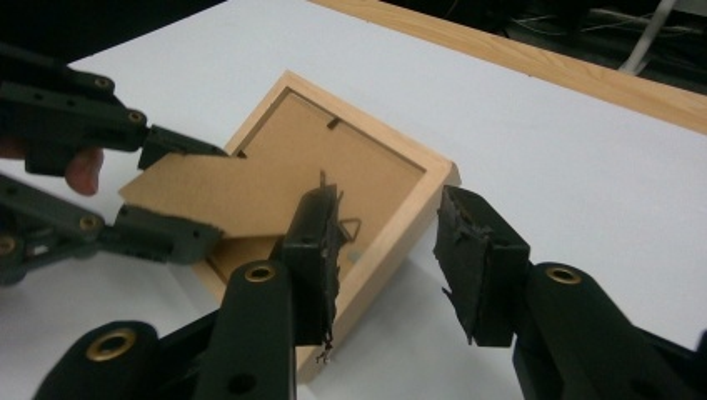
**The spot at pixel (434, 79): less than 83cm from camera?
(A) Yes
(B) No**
A

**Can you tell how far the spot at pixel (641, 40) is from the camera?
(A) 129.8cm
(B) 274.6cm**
A

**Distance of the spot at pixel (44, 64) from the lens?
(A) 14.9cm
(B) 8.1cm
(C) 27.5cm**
A

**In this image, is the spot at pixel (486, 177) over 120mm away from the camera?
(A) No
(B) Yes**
B

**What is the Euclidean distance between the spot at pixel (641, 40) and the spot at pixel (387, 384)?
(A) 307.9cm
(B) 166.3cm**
B

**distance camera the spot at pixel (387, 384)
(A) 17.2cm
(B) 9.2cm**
A

